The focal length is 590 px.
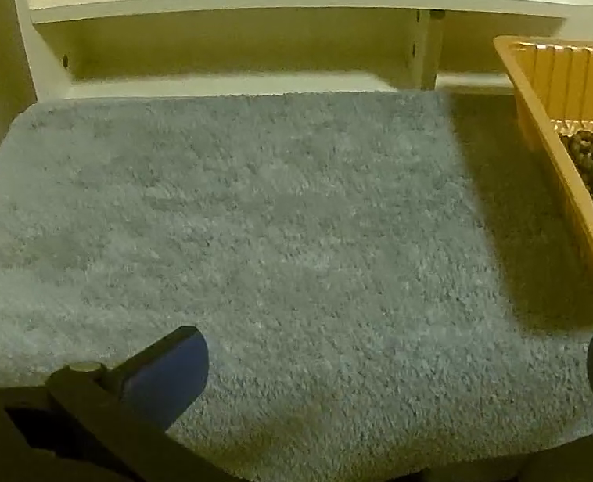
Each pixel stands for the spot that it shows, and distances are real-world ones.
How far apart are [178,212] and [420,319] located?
162 mm

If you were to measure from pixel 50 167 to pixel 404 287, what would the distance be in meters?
0.263

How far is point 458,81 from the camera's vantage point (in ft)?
1.560

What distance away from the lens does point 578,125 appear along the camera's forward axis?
0.421 metres

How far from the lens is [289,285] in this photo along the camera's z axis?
0.316 m

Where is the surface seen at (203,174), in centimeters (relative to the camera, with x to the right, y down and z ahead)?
(-6.2, -4.4, 38.7)

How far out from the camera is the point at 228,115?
1.430 feet

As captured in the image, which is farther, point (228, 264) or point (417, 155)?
point (417, 155)

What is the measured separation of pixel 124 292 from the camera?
0.314 m

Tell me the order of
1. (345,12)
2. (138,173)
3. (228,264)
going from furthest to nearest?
(345,12) → (138,173) → (228,264)

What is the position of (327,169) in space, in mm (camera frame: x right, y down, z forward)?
(20, -48, 388)

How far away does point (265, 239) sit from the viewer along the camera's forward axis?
34.1 cm

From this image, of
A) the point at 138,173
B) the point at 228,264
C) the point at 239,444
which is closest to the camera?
the point at 239,444

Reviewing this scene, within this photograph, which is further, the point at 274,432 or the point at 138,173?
the point at 138,173

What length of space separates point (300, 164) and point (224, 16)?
0.193 meters

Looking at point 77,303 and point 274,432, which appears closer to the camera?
point 274,432

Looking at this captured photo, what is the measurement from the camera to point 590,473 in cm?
6.1

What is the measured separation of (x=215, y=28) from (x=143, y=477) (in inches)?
19.31

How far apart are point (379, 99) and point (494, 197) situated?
13.4 centimetres

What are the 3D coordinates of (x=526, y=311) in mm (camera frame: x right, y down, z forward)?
(122, 39, 295)

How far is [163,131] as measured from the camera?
423 millimetres

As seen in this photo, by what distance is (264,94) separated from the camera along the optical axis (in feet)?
1.551

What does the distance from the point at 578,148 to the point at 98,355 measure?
32.0 cm
